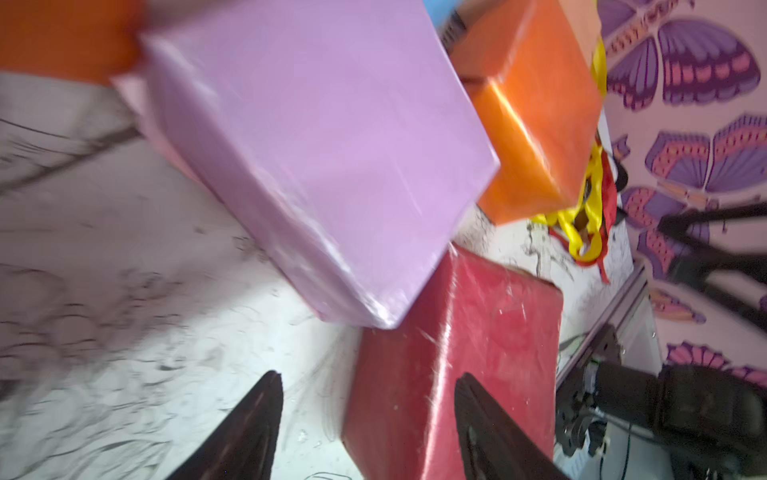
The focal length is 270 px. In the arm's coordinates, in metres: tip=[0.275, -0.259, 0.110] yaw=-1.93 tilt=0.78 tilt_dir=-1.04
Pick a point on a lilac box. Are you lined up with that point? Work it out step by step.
Lilac box: at (323, 145)
Going straight down, the gripper lands at: (293, 332)
Gap right in the image ≈ -0.014 m (measured parallel to the ground, though from here the point appears right of the landing spot)
Gap up in the image ≈ 0.086 m
Image right, in the arm's axes = (cos(yaw), sin(yaw)) = (cos(-1.93), sin(-1.93)) = (-0.352, -0.936)
Image up, in the arm's axes = (-sin(yaw), cos(yaw)) = (0.936, -0.352)
Move = gap right × image right + gap up × image up = -0.014 × (-0.352, -0.936) + 0.086 × (0.936, -0.352) = (0.085, -0.017) m
New position = tip + move = (0.275, -0.259) + (0.085, -0.017) = (0.360, -0.276) m
Length of the move = √(0.085² + (-0.017)²) = 0.087 m
Lined up (within 0.02 m)? 0.087 ≥ 0.02, so no
